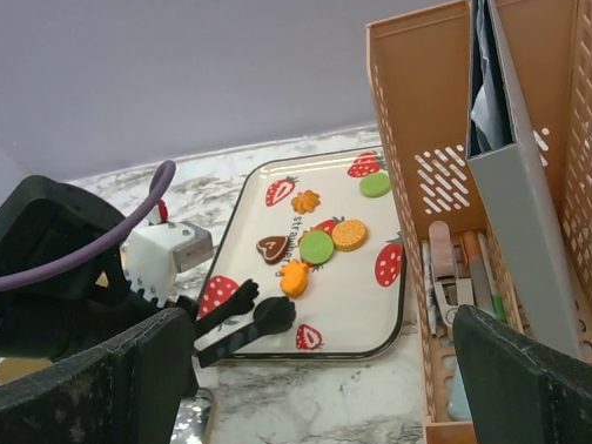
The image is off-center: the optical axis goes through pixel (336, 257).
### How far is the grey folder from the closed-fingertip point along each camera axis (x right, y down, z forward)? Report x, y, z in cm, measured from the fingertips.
(7.0, -6.0, 2.8)

